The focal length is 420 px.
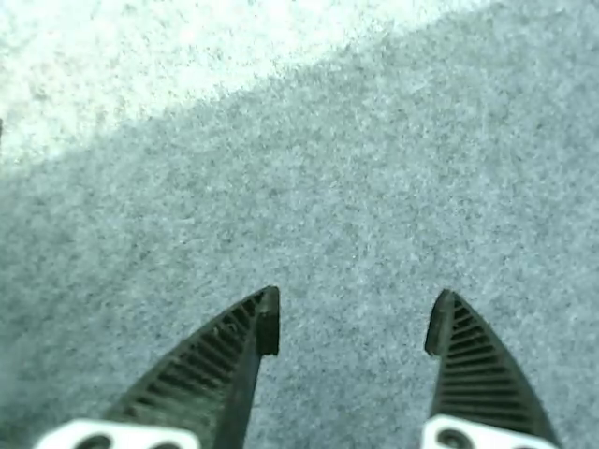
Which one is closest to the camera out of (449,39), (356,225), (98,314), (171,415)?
(171,415)

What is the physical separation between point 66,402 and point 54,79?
109mm

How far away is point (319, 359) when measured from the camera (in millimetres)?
142

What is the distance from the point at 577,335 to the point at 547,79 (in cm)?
10.9

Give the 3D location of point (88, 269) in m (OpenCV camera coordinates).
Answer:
(-0.072, 0.015, 0.137)

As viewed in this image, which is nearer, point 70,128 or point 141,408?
point 141,408

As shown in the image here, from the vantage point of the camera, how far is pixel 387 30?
177 mm

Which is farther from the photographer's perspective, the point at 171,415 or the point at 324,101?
the point at 324,101

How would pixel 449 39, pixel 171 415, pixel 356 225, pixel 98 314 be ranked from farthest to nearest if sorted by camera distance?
pixel 449 39 → pixel 356 225 → pixel 98 314 → pixel 171 415

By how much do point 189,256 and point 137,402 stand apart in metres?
0.068

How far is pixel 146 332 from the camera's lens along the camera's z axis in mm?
136

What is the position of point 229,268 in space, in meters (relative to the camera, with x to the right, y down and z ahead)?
(-0.027, 0.015, 0.144)

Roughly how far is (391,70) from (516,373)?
4.94 inches

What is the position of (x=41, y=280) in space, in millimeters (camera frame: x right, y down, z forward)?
(-85, 18, 134)

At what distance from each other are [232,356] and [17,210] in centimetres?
9.6

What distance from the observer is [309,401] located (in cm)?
13.8

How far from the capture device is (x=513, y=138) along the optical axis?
17.6 centimetres

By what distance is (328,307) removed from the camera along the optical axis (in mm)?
146

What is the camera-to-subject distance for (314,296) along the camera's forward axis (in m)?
0.146

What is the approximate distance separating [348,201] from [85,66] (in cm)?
10.7

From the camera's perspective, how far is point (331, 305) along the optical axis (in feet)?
0.481

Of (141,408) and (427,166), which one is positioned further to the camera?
(427,166)

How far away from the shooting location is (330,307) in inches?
5.76
